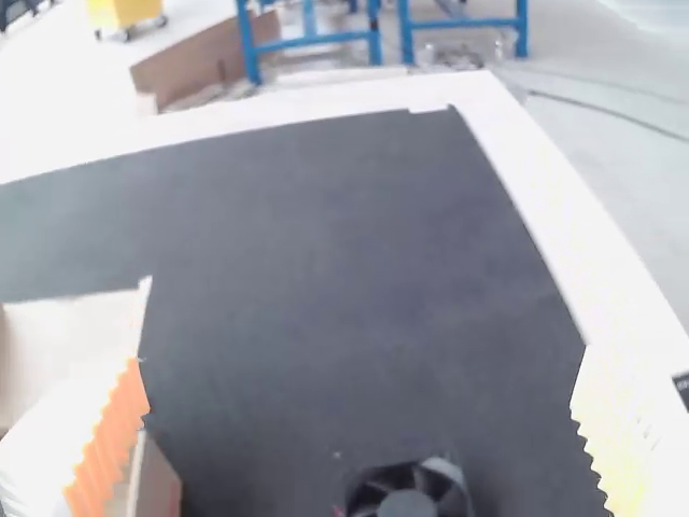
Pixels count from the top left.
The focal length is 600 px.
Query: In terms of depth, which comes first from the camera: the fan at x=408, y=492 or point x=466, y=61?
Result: Going with the fan at x=408, y=492.
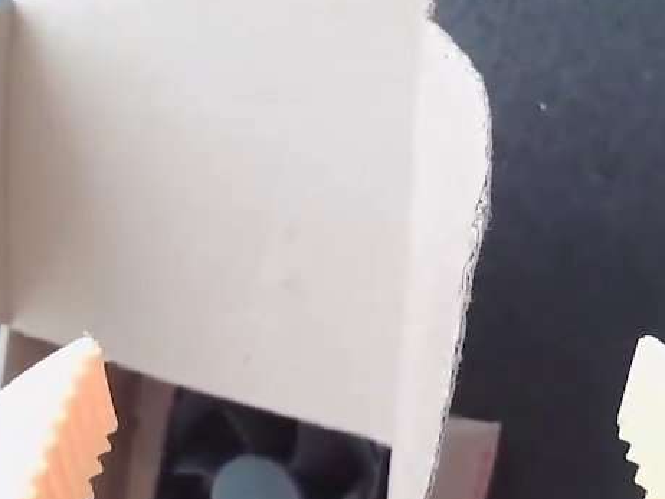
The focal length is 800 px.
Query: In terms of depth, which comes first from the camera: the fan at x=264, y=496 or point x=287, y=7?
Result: Going with point x=287, y=7.
